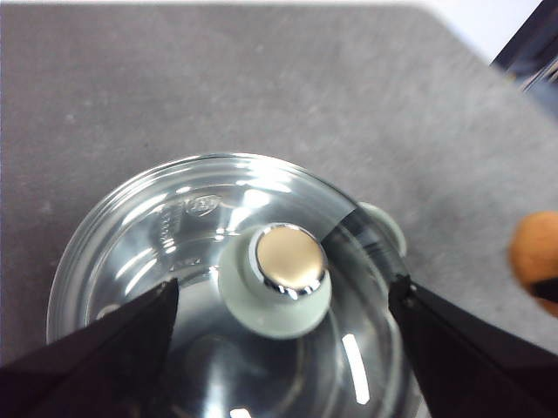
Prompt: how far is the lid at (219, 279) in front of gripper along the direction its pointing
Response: 8.8 cm ahead.

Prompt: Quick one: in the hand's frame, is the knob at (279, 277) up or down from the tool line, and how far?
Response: The gripper should go 3.6 cm down.

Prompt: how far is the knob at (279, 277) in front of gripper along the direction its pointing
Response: 6.9 cm ahead.

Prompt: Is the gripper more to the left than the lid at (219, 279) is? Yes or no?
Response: No

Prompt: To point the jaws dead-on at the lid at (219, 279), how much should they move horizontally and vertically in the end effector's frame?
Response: Move the gripper 3.9 cm left and 4.8 cm down.

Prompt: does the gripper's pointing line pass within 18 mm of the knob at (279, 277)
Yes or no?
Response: No

